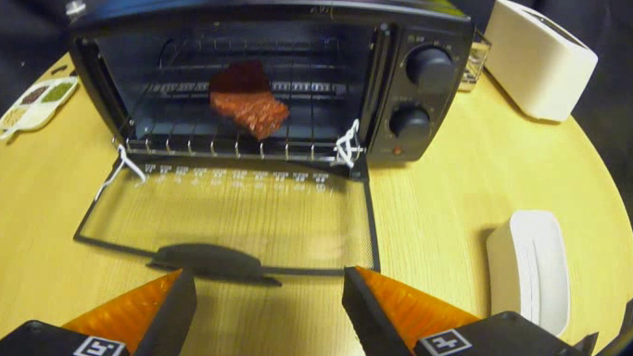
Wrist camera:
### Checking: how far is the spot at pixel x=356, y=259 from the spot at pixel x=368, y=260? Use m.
0.011

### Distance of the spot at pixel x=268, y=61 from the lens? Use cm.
38.6

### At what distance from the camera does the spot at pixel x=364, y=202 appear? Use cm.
29.4

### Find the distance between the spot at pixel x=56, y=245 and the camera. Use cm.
22.5

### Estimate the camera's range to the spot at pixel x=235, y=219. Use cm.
27.2

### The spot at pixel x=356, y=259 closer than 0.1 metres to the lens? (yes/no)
no

